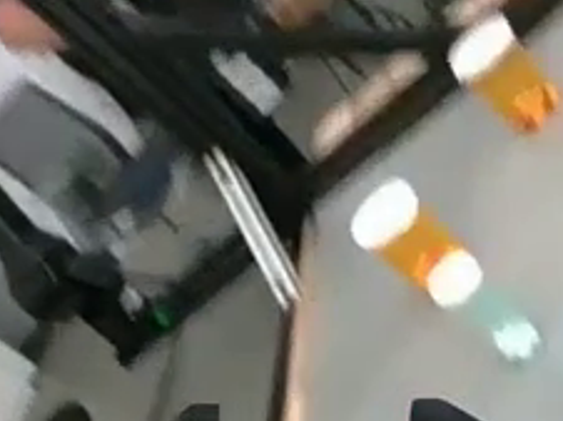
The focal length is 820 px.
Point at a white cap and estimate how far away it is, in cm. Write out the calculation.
Position in the image: (489, 38)
Opposite edges: (454, 71), (507, 23)
Size in pixels = √((507 − 454)² + (71 − 23)²) = 72 px
Real size ≈ 4.5 cm
Distance = focal length × real size ÷ size in pixels = 820 × 4.5 ÷ 72 = 51.2 cm
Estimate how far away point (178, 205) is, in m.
3.69
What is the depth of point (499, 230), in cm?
50.3
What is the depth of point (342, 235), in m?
0.68
